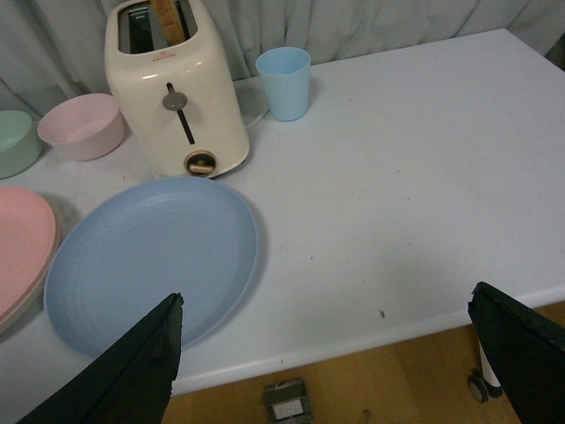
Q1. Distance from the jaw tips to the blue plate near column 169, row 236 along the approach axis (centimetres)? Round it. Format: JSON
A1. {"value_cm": 25}

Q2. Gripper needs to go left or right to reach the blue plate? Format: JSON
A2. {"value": "left"}

